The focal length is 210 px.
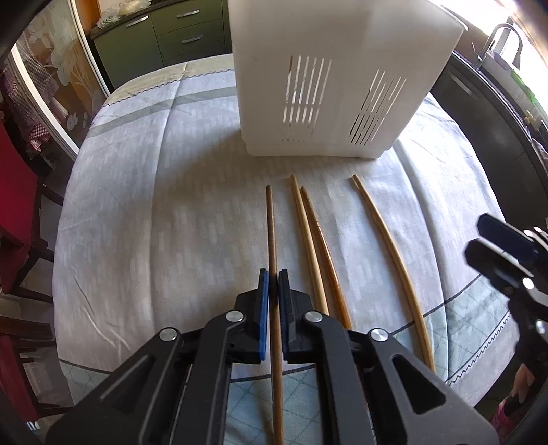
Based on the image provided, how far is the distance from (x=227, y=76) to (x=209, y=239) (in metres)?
0.23

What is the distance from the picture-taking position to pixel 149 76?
0.24 m

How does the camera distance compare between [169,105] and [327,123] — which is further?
[169,105]

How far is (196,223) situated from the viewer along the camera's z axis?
152mm

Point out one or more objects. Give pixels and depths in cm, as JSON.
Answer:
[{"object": "white slotted utensil holder", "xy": [335, 85], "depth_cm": 10.4}]

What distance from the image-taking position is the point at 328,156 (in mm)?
179

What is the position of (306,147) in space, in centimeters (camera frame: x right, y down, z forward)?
(2.8, -6.4, 16.4)

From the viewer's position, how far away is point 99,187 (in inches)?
6.33

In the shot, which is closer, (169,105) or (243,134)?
(243,134)

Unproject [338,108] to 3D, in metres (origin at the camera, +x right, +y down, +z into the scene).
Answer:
(0.045, -0.079, 0.123)

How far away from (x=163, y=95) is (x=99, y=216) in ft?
0.58

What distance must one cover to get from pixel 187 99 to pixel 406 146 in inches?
10.47

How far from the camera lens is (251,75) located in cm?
9.8

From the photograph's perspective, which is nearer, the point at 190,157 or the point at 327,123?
the point at 327,123

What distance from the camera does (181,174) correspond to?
167mm

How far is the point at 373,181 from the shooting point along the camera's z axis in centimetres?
17.3

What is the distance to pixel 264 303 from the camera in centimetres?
9.1

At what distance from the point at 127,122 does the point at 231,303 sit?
9.75 inches
